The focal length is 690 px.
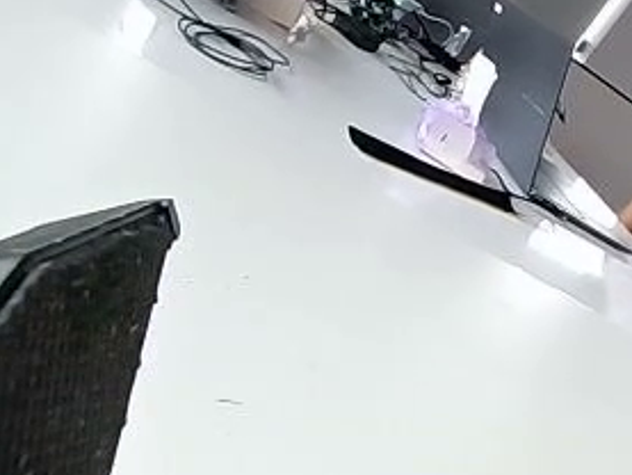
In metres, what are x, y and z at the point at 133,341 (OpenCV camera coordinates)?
(-0.023, 0.013, 0.095)

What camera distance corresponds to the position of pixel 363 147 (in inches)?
27.95

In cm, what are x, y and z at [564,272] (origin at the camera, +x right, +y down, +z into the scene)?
(28.7, 4.2, 77.7)

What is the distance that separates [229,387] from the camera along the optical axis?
312mm

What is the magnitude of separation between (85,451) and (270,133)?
0.525 meters

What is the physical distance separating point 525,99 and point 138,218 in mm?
1005

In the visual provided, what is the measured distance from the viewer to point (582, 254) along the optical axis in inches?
35.81

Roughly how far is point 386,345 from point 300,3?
670mm

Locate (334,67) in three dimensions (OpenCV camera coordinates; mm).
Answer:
(27, -244, 975)

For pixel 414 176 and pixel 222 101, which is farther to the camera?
pixel 414 176

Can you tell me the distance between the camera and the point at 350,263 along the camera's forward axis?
474 millimetres

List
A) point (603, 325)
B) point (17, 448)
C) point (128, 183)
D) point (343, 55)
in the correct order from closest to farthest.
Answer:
point (17, 448)
point (128, 183)
point (603, 325)
point (343, 55)

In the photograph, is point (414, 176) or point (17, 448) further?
point (414, 176)

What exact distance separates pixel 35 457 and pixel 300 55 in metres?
0.868

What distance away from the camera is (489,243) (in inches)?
27.62

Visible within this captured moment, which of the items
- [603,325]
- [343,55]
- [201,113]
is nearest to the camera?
[201,113]

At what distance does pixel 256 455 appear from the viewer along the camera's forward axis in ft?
0.948

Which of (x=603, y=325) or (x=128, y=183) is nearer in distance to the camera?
(x=128, y=183)

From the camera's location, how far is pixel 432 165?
77.8 centimetres

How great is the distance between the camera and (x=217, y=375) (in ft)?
1.029

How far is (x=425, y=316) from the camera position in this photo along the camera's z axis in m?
0.479

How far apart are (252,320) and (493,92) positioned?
2.924 feet
